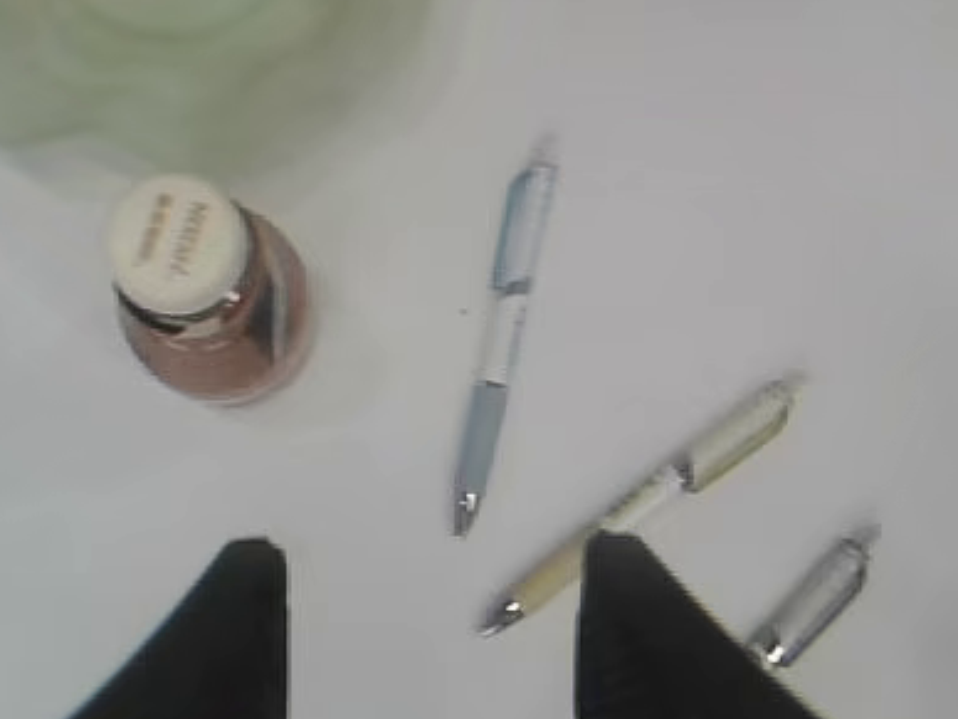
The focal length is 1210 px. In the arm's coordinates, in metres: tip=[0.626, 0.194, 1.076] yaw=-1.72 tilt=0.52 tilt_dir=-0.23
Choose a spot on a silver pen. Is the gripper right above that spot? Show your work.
Silver pen: pixel (532, 191)
Where the gripper would land: (377, 529)
Error right in the picture ≈ 0.055 m
Error up in the picture ≈ 0.121 m
Picture right, in the arm's axes = (cos(yaw), sin(yaw)) = (cos(-1.72), sin(-1.72)) = (-0.149, -0.989)
Picture up, in the arm's axes = (-sin(yaw), cos(yaw)) = (0.989, -0.149)
Move = error right × picture right + error up × picture up = 0.055 × (-0.149, -0.989) + 0.121 × (0.989, -0.149) = (0.111, -0.072) m
New position = tip + move = (0.626, 0.194) + (0.111, -0.072) = (0.737, 0.122) m
Distance to move = √(0.111² + (-0.072)²) = 0.132 m
Lined up (within 0.02 m)? 0.132 ≥ 0.02, so no
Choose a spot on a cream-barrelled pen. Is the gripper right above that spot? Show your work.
Cream-barrelled pen: pixel (756, 421)
Where the gripper would land: (377, 529)
Error right in the picture ≈ 0.135 m
Error up in the picture ≈ 0.039 m
Picture right, in the arm's axes = (cos(yaw), sin(yaw)) = (cos(-1.72), sin(-1.72)) = (-0.149, -0.989)
Picture up, in the arm's axes = (-sin(yaw), cos(yaw)) = (0.989, -0.149)
Move = error right × picture right + error up × picture up = 0.135 × (-0.149, -0.989) + 0.039 × (0.989, -0.149) = (0.018, -0.139) m
New position = tip + move = (0.626, 0.194) + (0.018, -0.139) = (0.644, 0.055) m
Distance to move = √(0.018² + (-0.139)²) = 0.140 m
Lined up (within 0.02 m)? 0.140 ≥ 0.02, so no
